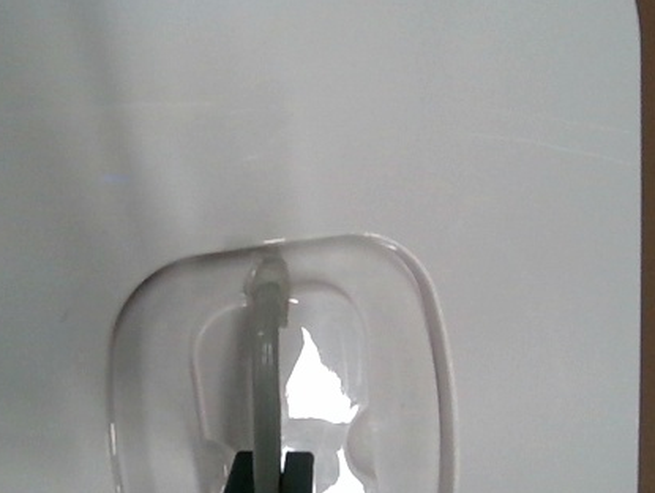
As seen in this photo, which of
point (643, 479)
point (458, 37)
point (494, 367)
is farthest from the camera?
point (643, 479)

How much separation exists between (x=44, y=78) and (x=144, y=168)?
44 millimetres

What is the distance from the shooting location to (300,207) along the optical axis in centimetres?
24.5

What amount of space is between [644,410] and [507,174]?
219 mm

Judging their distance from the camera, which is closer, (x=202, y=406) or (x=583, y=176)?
(x=202, y=406)

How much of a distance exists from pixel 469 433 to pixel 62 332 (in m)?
0.18

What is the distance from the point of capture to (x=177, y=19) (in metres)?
0.22

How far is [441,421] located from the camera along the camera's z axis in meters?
0.27

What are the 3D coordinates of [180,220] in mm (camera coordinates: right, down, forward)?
(-56, -10, 232)

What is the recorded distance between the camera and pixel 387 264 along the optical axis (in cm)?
25.6

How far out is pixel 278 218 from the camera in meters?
0.24

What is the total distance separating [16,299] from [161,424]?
0.07 m

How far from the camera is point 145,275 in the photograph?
0.23 m

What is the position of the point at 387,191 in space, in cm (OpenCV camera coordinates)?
(2.4, -2.2, 25.3)

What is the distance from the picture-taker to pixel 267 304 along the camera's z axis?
212mm

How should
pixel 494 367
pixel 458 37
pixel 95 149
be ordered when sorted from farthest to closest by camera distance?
1. pixel 494 367
2. pixel 458 37
3. pixel 95 149

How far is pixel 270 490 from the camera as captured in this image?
0.471 ft

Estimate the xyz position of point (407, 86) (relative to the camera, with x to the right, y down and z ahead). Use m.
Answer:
(0.032, -0.063, 0.248)

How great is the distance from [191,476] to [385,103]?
0.17 metres

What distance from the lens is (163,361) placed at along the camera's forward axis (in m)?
0.23

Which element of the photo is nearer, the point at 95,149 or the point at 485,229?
the point at 95,149

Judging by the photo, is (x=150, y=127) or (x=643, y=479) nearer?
(x=150, y=127)

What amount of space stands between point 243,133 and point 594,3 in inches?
5.97
